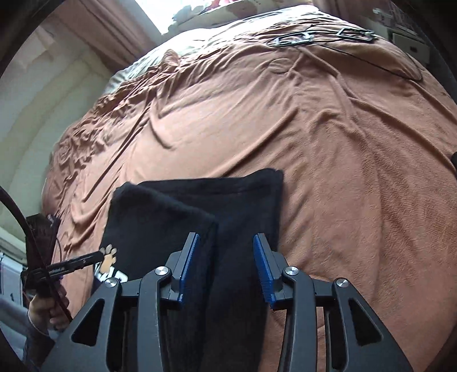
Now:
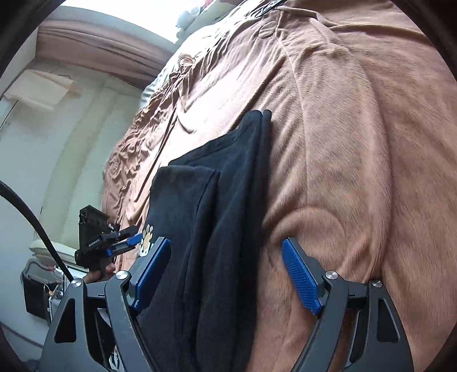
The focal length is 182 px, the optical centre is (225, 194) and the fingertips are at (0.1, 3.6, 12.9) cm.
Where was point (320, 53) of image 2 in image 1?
[337, 124]
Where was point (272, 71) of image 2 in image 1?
[283, 122]
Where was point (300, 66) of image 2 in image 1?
[315, 130]
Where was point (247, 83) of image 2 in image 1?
[248, 119]
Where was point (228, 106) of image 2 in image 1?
[221, 138]
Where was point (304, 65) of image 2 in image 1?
[319, 131]
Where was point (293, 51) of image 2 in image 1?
[307, 106]
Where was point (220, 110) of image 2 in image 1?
[210, 137]
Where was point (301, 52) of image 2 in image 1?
[317, 113]
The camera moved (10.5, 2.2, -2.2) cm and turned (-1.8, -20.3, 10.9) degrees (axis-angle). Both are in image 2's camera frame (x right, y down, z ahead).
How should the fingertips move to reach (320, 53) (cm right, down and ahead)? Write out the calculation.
In image 1: (337, 124)
Lens distortion: too large to triangulate
Depth ≈ 14.0 cm
Right of the camera ≈ 10.9 cm
Down from the camera ≈ -16.2 cm
From the fingertips = (right, down, depth) − fingertips = (10.9, -16.2, 14.0) − (0.1, 3.6, 12.9) = (10.8, -19.8, 1.1) cm
Between the fingers? no
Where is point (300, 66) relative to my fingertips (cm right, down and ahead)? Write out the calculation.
In image 1: (315, 130)
Lens distortion: too large to triangulate
Depth ≈ 16.0 cm
Right of the camera ≈ 8.7 cm
Down from the camera ≈ -14.8 cm
From the fingertips = (right, down, depth) − fingertips = (8.7, -14.8, 16.0) − (0.1, 3.6, 12.9) = (8.6, -18.4, 3.1) cm
Between the fingers? no
